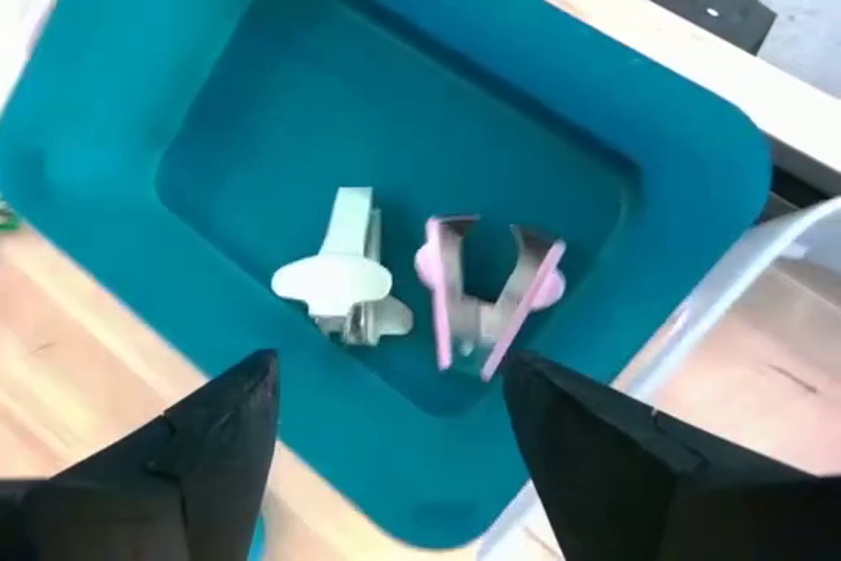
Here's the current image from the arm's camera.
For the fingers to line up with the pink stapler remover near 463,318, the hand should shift 2.6 cm to the right.
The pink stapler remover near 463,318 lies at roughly 16.7 cm from the camera.
